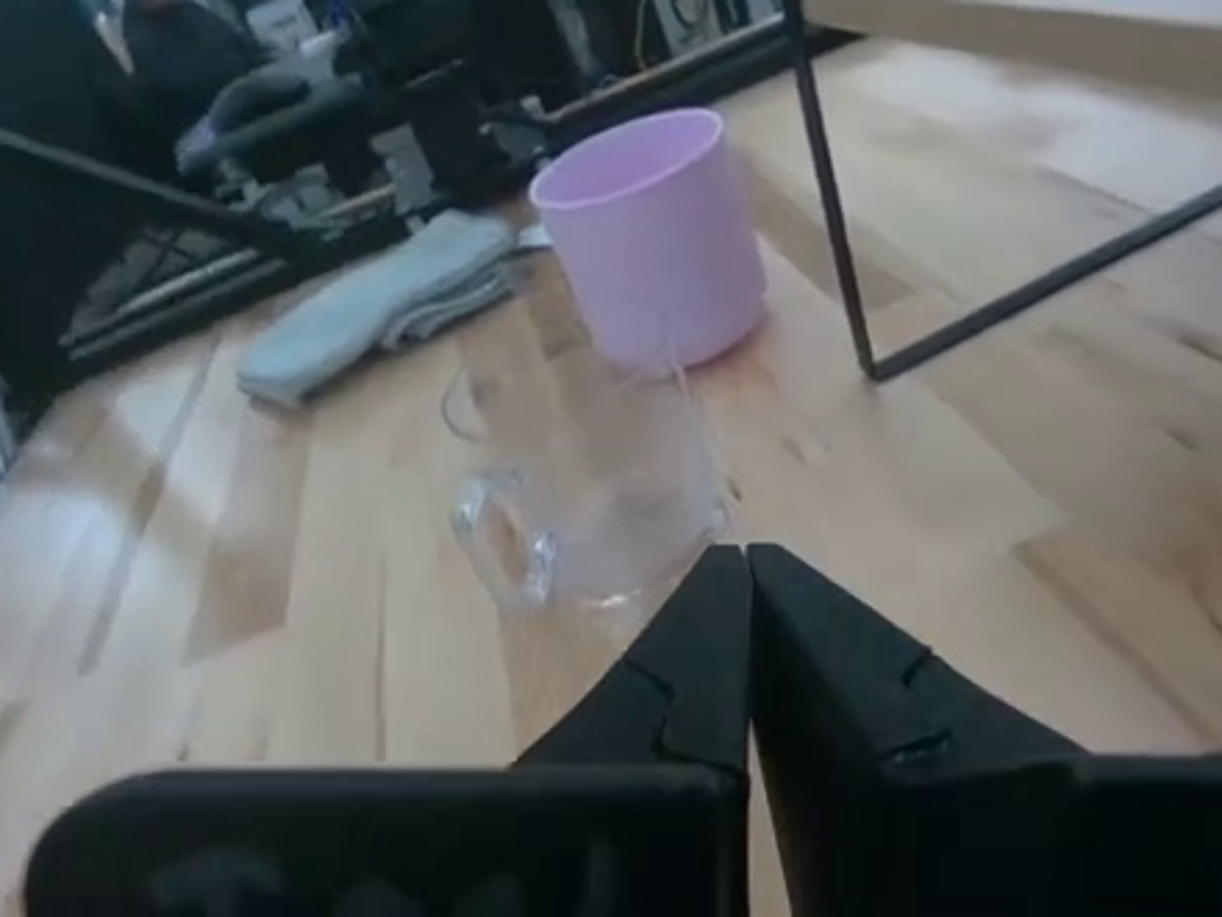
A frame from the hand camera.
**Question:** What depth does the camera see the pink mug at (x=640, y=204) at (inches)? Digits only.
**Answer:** 13.5

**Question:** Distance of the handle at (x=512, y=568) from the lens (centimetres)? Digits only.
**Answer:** 33.2

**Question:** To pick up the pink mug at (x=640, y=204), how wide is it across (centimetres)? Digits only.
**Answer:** 8.0

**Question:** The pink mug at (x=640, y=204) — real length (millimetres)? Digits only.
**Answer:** 115

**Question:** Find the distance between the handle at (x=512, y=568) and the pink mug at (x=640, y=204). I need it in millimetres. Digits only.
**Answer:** 144

